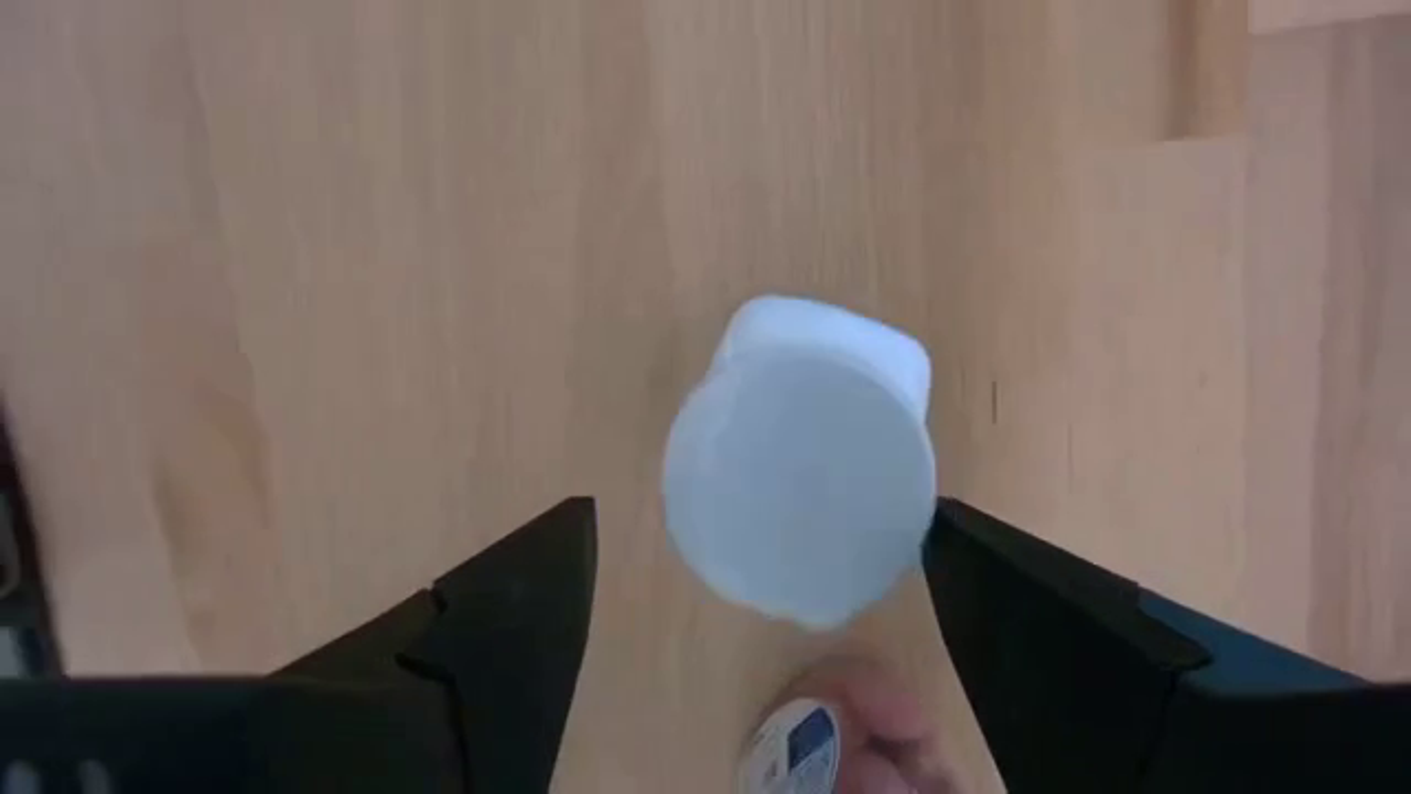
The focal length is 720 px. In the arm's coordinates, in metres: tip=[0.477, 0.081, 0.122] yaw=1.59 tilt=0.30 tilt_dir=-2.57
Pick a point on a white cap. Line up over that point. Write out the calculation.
White cap: at (799, 462)
Where the gripper would land: (771, 523)
Gap right in the picture ≈ 0.004 m
Gap up in the picture ≈ 0.010 m
Picture right, in the arm's axes = (cos(yaw), sin(yaw)) = (cos(1.59), sin(1.59)) = (-0.019, 1.000)
Picture up, in the arm's axes = (-sin(yaw), cos(yaw)) = (-1.000, -0.019)
Move = gap right × picture right + gap up × picture up = 0.004 × (-0.019, 1.000) + 0.010 × (-1.000, -0.019) = (-0.010, 0.004) m
Target = tip + move = (0.477, 0.081) + (-0.010, 0.004) = (0.467, 0.085) m
Length of the move = √((-0.010)² + 0.004²) = 0.011 m
Lined up already (within 0.02 m)? 0.011 < 0.02, so yes
